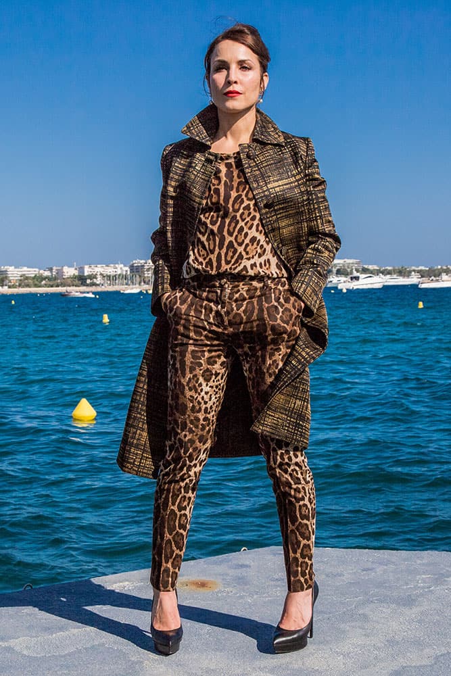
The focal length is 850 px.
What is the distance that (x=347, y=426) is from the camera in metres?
14.0

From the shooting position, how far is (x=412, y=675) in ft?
9.04

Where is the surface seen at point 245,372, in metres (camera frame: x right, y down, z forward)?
(0.07, 0.13, 3.07)

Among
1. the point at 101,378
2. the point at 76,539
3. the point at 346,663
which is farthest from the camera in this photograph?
the point at 101,378

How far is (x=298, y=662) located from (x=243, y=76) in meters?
2.04

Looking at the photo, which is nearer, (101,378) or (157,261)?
(157,261)

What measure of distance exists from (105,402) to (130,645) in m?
14.4

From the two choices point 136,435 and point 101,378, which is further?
point 101,378

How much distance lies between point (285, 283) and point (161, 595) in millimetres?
1199

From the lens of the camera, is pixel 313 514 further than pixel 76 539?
No

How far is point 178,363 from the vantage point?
3.03m

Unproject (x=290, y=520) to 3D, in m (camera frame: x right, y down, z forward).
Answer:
(0.23, 0.66, 3.08)

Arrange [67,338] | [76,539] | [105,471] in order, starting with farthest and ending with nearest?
[67,338] > [105,471] > [76,539]

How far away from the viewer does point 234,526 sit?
8.52 meters

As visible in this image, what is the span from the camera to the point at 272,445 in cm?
306

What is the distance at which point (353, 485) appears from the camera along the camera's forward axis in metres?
10.2

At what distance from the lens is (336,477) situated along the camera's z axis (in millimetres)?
10531

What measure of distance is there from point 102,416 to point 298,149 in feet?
42.4

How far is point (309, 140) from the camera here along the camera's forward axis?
3.14 metres

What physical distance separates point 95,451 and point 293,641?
381 inches

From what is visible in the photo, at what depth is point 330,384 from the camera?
19.7m

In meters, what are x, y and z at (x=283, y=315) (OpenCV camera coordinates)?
(0.20, -0.08, 2.95)

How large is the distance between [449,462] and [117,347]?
24.0 meters
